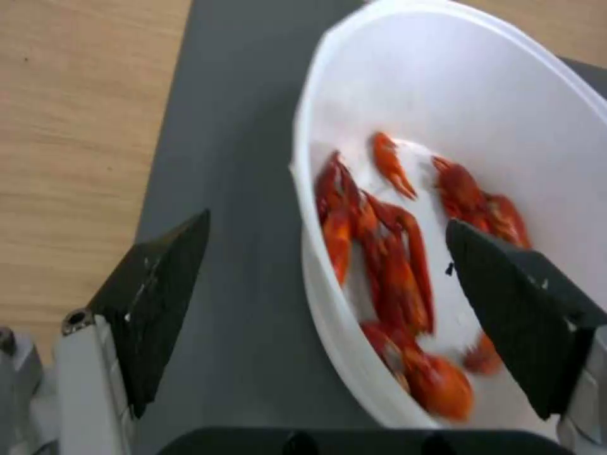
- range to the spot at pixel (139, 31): 29cm
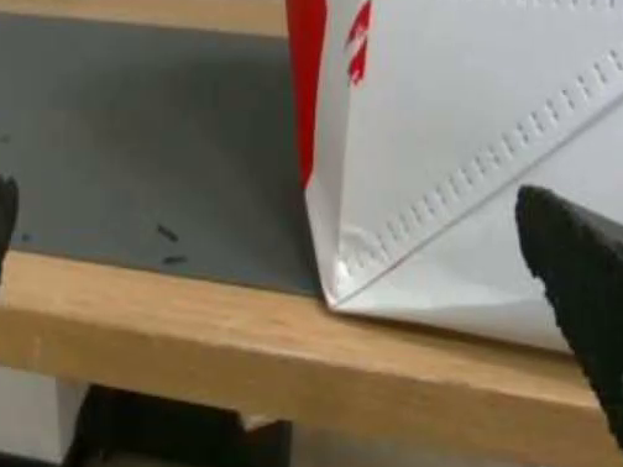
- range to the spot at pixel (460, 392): 25cm
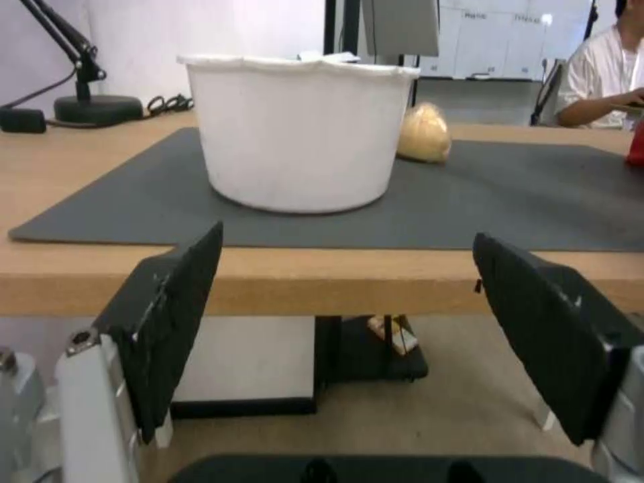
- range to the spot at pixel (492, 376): 133cm
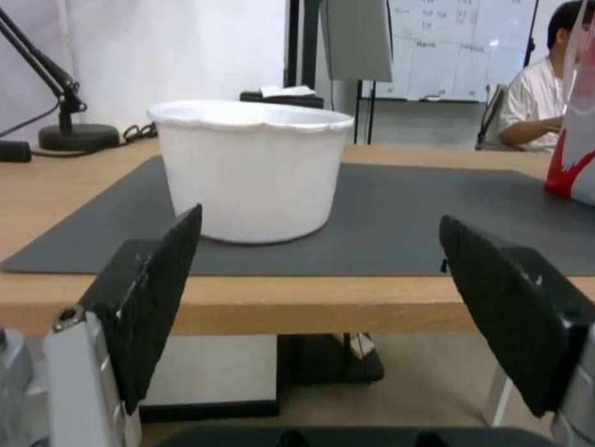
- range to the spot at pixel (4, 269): 28cm
